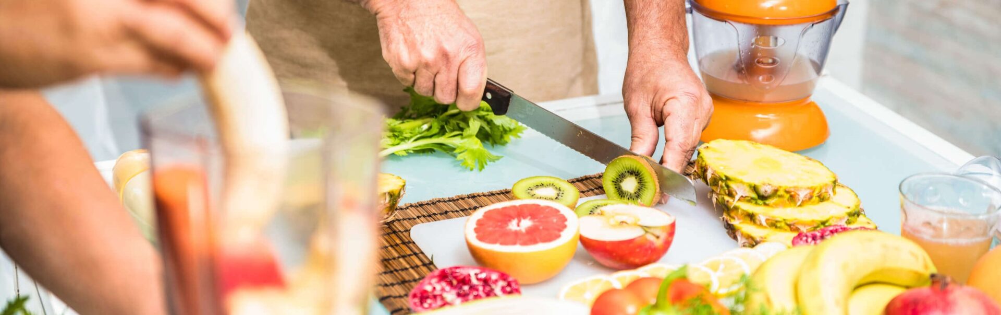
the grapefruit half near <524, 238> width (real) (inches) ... 4.0
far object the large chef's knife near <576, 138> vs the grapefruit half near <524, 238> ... large chef's knife
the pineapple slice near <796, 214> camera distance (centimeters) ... 130.6
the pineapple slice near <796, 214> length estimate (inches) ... 5.2
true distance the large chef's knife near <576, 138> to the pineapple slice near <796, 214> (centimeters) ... 26.2
